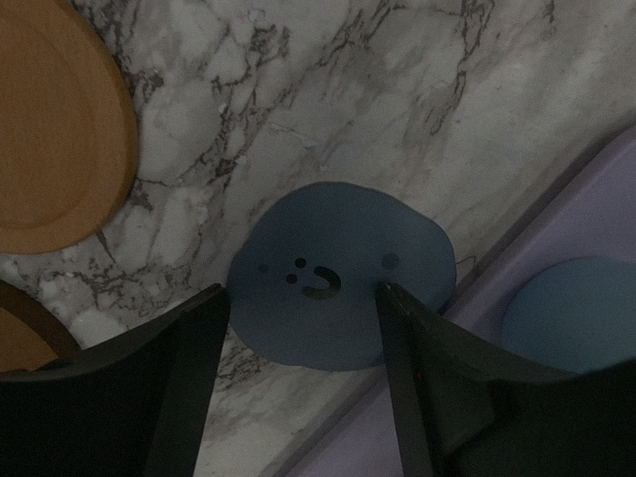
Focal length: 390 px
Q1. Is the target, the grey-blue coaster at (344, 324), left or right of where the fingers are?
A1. Right.

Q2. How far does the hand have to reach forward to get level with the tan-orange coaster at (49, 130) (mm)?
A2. Around 23 mm.

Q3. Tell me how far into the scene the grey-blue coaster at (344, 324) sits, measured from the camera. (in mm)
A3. Around 159 mm.

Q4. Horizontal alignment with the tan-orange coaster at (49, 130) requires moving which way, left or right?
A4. Left.

